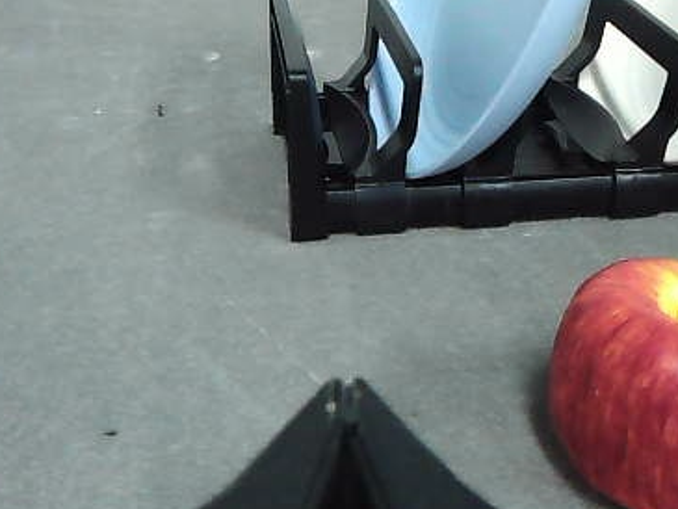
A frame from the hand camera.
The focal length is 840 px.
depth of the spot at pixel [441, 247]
37.2 cm
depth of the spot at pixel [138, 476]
26.7 cm
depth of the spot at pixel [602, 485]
24.8 cm
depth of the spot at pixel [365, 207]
37.5 cm
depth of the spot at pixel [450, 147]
35.6 cm
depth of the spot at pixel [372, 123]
41.8 cm
